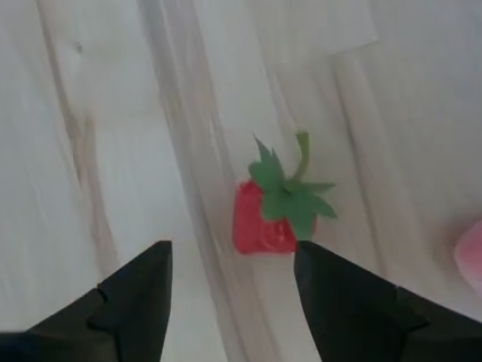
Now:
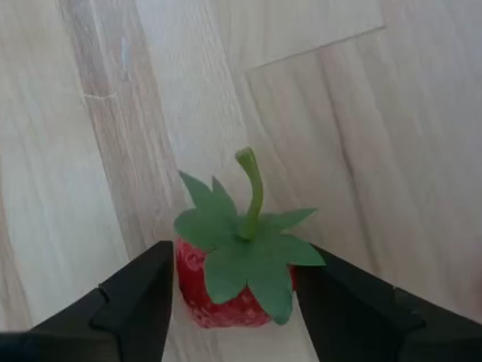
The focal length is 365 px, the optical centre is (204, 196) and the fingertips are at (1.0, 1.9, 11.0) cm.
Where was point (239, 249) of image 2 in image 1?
[284, 197]
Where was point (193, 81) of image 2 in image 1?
[238, 77]
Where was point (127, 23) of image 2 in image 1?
[191, 37]
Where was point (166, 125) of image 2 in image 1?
[217, 106]
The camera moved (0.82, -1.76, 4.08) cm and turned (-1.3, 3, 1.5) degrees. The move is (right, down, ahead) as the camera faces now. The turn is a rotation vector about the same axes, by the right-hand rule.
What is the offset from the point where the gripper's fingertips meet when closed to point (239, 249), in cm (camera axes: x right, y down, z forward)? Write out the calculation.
Match in image 1: (284, 197)
Lens distortion: small
Corrected for the turn = (284, 197) rotated by (1.3, -3, -1.5) degrees = (264, 187)
Parallax in y = 187 - 249 = -62 px
Pixels from centre = 187 - 196 = -9 px
Depth = (focal length · move down - pixels from centre · move ahead) / parallax = (365 · (-1.76) - (-9) · 4.08) / (-62) = (-642.4 - (-36.72)) / (-62) = -605.68 / (-62) = 9.8 cm
Right of the camera = (x - centre x) · depth / focal length = (239 - 204) · 9.8 / 365 = 0.9 cm
Down from the camera = (y - centre y) · depth / focal length = (249 - 196) · 9.8 / 365 = 1.4 cm
From the fingertips = (right, down, depth) - fingertips = (0.9, 1.4, 9.8) - (1.0, 1.9, 11.0) = (-0.1, -0.5, -1.2) cm
Between the fingers? yes
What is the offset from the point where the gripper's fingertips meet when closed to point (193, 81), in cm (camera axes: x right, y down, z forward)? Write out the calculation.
Match in image 1: (238, 77)
Lens distortion: small
Corrected for the turn = (238, 77) rotated by (1.3, -3, -1.5) degrees = (216, 68)
Parallax in x = 216 - 193 = 23 px
Pixels from centre = 216 - 204 = 12 px
Depth = (focal length · move right - pixels from centre · move ahead) / parallax = (365 · 0.82 - 12 · 4.08) / 23 = (299.3 - 48.96) / 23 = 250.34 / 23 = 10.9 cm
Right of the camera = (x - centre x) · depth / focal length = (193 - 204) · 10.9 / 365 = -0.3 cm
Down from the camera = (y - centre y) · depth / focal length = (81 - 196) · 10.9 / 365 = -3.4 cm
From the fingertips = (right, down, depth) - fingertips = (-0.3, -3.4, 10.9) - (1.0, 1.9, 11.0) = (-1.3, -5.3, -0.1) cm
Between the fingers? no
